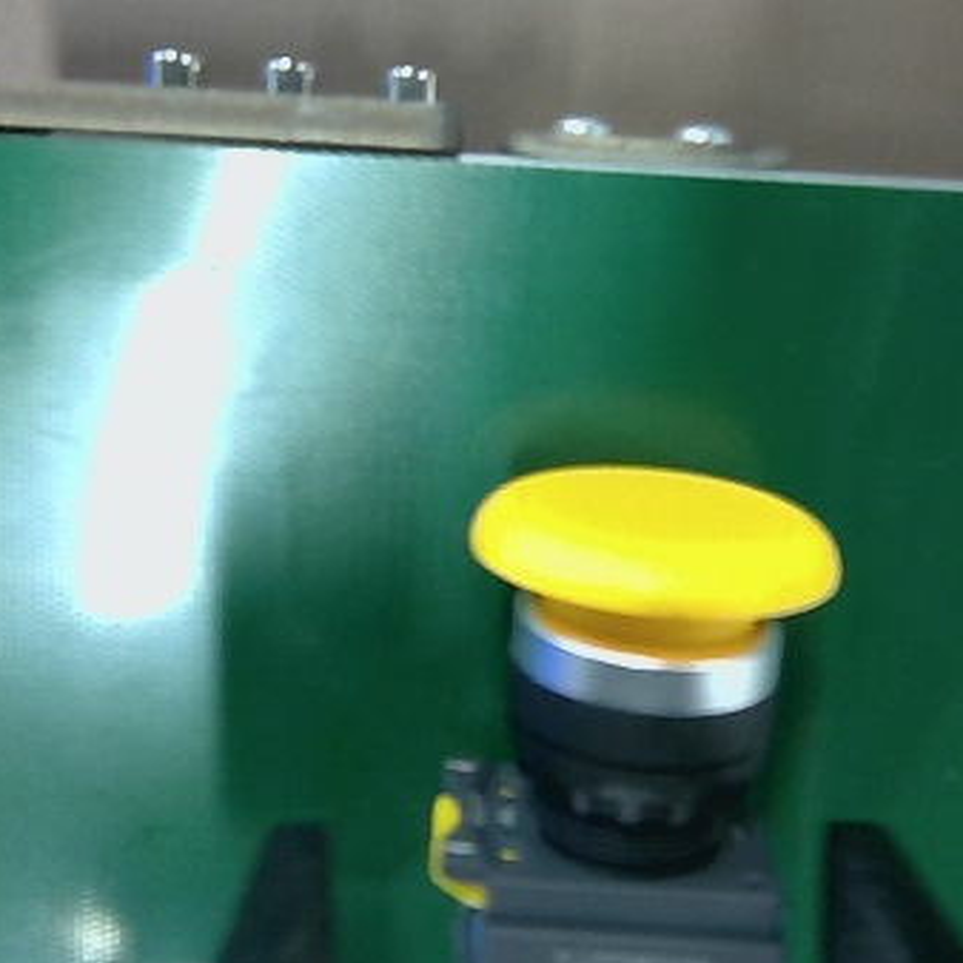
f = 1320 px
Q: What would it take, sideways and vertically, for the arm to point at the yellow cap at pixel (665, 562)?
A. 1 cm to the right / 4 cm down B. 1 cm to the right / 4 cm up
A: B
